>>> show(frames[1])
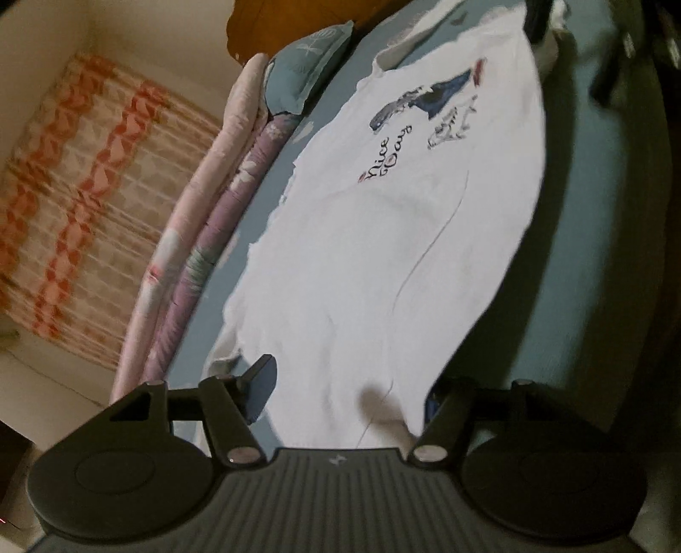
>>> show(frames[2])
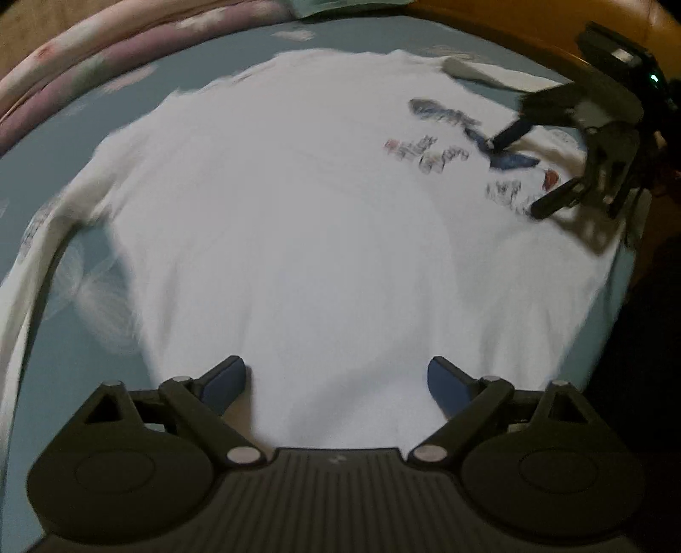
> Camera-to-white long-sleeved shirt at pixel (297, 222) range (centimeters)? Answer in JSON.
{"answer_cm": 20.7}
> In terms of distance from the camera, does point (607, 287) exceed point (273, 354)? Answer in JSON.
{"answer": true}
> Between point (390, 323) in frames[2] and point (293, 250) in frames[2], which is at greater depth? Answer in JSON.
{"answer": "point (293, 250) in frames[2]"}
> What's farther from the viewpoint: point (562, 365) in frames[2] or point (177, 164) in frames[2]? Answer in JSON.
{"answer": "point (177, 164) in frames[2]"}
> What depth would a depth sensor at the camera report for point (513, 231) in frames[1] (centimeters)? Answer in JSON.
{"answer_cm": 12.4}
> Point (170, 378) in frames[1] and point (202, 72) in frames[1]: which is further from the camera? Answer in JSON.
{"answer": "point (202, 72) in frames[1]"}
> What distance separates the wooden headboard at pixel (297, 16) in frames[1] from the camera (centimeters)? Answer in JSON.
{"answer_cm": 89.9}
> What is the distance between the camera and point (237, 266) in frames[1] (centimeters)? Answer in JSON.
{"answer_cm": 63.6}
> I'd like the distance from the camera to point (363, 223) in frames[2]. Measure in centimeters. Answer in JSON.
{"answer_cm": 20.4}
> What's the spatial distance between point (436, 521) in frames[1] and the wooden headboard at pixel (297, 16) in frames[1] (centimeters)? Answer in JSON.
{"answer_cm": 140.7}
